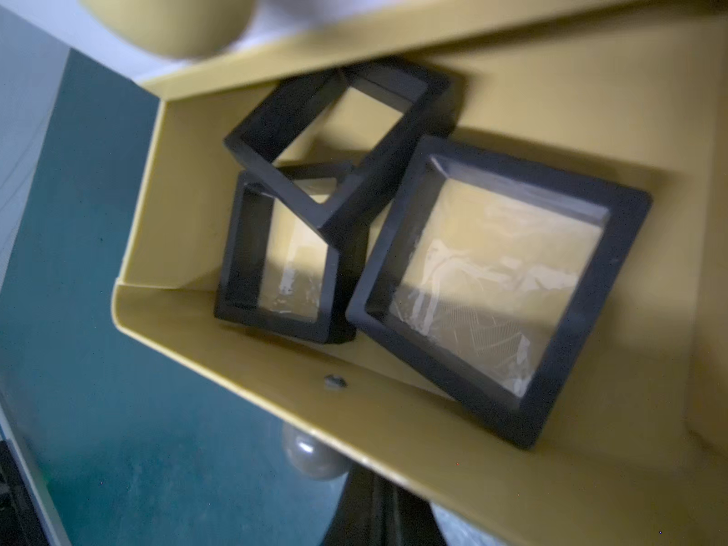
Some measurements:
Input: Identify whichever of point (193,468) and point (667,369) lies farther from the camera. Answer in a sentence.
Output: Comparing how far point (193,468) and point (667,369) are from the camera, the farther is point (193,468).
Input: For point (305,171) and point (184,386), which is farther from the camera? Answer in a sentence.
Output: Seen from the camera, of point (305,171) and point (184,386) the further one is point (184,386).
Input: how far point (356,239) from point (184,386)
In cm, please. Tell me briefly.
Output: Straight-line distance, point (356,239) to point (184,386): 15.6 cm.
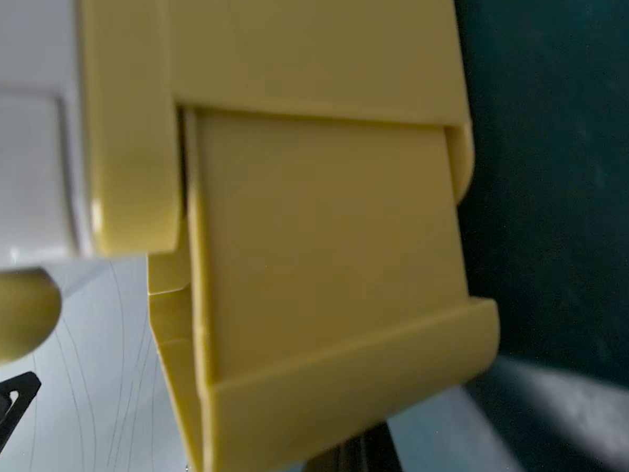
Input: Identify whichever of point (372,415) and point (104,32) lies farther from the camera. Answer in a sentence.
Output: Comparing how far point (372,415) and point (104,32) are from the camera, the farther is point (372,415).
Input: For point (581,59) and point (463,411), which is farther from the camera? Answer in a sentence.
Output: Seen from the camera, of point (581,59) and point (463,411) the further one is point (463,411).
Input: how far point (372,415) from point (463,411)
In cm, please. Tell me briefly.
Output: Straight-line distance, point (372,415) to point (463,411): 4.1 cm.
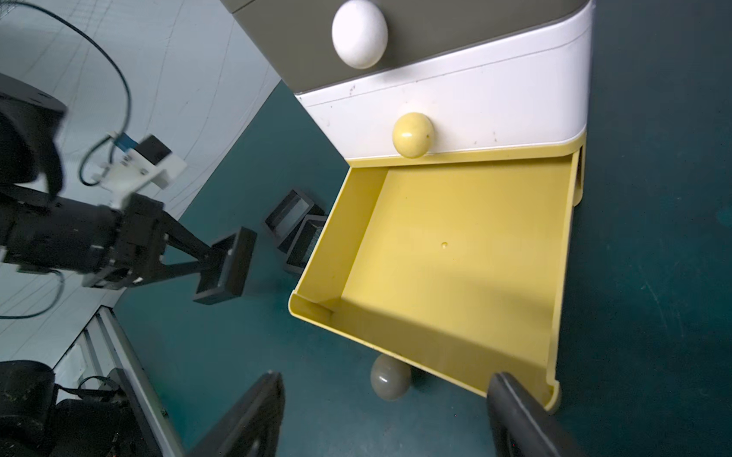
Input: Identify whichever of point (686,251) and point (150,77) lies farther from the camera. Answer in a sentence.
Output: Comparing how far point (686,251) and point (150,77) are from the camera, the farther is point (150,77).
Input: For point (353,118) and point (26,430), which is farther from the camera? Answer in a sentence.
Output: Seen from the camera, of point (353,118) and point (26,430) the further one is point (26,430).
Input: how far point (686,251) from point (150,77)
In cm, please. Tell me briefly.
Output: Straight-line distance, point (686,251) to point (150,77): 77.3 cm.
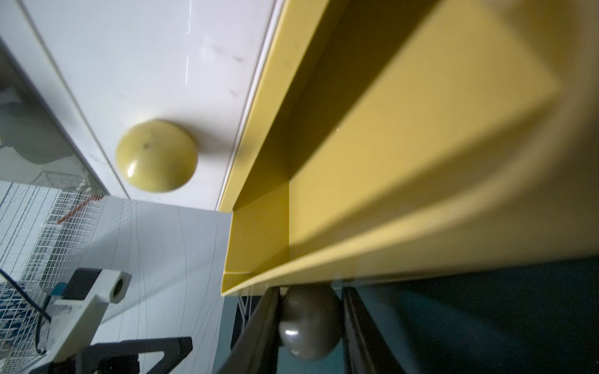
Input: Identify whichever of point (338,152) and point (244,233) lies farther from the camera. Answer in a sentence.
Output: Comparing how far point (338,152) and point (244,233) are from the camera, the farther is point (244,233).
Input: For point (477,122) and point (138,321), which is farther from the camera? Answer in a sentence.
Output: Seen from the camera, of point (477,122) and point (138,321) the further one is point (138,321).
Input: how far point (138,321) from point (244,233)
In cm, please. Tell me briefly.
Output: Straight-line distance, point (138,321) to point (244,233): 55.8 cm.
